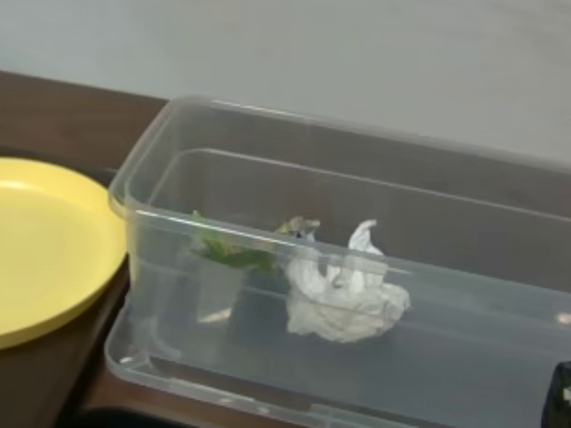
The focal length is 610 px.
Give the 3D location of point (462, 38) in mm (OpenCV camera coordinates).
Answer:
(159, -160, 558)

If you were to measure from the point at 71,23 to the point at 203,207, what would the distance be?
12.75 inches

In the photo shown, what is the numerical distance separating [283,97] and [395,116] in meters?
0.111

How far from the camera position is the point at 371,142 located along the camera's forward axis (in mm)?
369

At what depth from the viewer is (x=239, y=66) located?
0.592 meters

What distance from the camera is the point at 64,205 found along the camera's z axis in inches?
16.19

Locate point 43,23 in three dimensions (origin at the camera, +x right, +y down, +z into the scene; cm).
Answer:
(-24.6, -19.4, 58.9)

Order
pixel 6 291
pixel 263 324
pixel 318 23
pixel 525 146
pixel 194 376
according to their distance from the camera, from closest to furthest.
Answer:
pixel 263 324
pixel 194 376
pixel 6 291
pixel 318 23
pixel 525 146

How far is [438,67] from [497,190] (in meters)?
0.235

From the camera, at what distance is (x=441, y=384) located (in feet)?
0.976

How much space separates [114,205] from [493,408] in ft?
0.673

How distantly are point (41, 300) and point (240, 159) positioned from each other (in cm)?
14.4

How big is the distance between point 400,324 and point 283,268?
0.060m

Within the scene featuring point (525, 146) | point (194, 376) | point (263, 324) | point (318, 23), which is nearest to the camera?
point (263, 324)

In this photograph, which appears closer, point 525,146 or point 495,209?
point 495,209

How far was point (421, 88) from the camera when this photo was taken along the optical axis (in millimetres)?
585

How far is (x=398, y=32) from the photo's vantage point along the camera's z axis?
1.842 feet

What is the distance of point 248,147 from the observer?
36.9 centimetres

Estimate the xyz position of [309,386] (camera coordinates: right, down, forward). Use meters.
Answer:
(0.012, 0.087, 0.311)

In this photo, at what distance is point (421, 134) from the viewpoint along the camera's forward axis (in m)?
0.607

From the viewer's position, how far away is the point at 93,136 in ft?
1.728

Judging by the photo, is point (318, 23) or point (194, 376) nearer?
point (194, 376)

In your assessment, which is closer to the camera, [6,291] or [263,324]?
[263,324]
